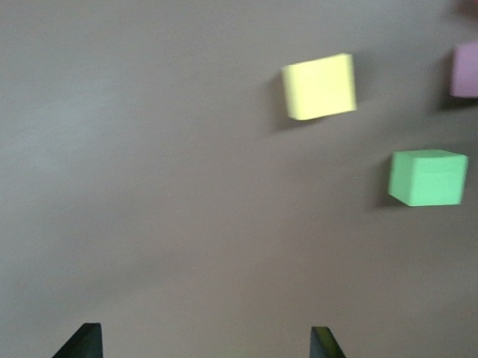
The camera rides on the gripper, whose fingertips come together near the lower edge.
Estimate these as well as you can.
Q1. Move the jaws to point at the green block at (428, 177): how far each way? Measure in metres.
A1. 0.245 m right, 0.079 m up

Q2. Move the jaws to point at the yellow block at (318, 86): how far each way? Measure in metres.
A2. 0.106 m right, 0.176 m up

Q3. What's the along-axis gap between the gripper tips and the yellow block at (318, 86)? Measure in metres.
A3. 0.234 m

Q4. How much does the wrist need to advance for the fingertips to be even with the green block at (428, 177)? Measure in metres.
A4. 0.261 m

